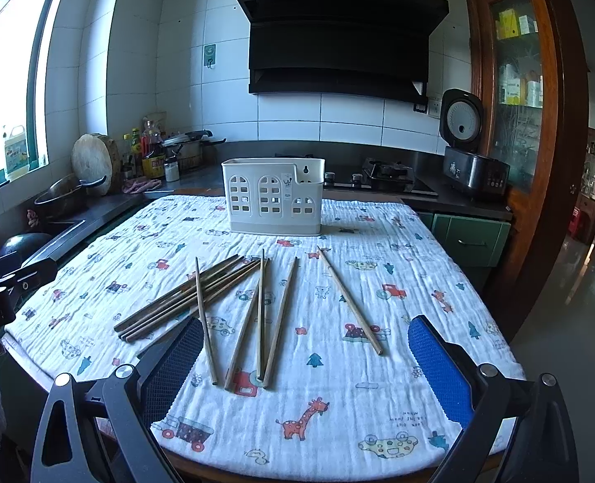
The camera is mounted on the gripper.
Measured from the camera, the farther of the point at (484, 273) and the point at (314, 293) is the point at (484, 273).
In camera coordinates, the point at (275, 103) has a depth of 1179 millimetres.
Between the point at (257, 397) and the point at (288, 75), the one lying at greater depth is the point at (288, 75).
The z-distance from the camera to the point at (94, 200) is 843 millimetres.
Seen from the camera, the point at (467, 231) lies at a depth of 806 millimetres.
From the point at (288, 75) to the point at (94, 200) it is 1077 millimetres.
